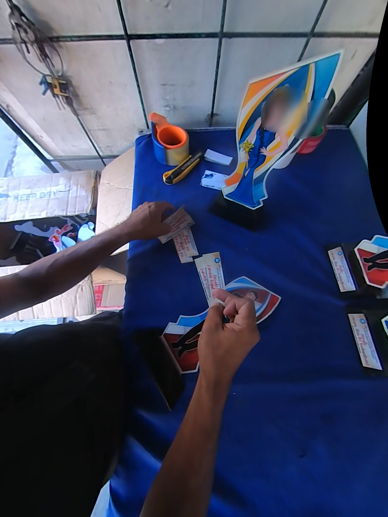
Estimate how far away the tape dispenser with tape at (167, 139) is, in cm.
50.5
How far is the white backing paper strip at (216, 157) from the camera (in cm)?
51.3
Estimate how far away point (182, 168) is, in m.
0.490
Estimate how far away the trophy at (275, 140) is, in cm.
32.2
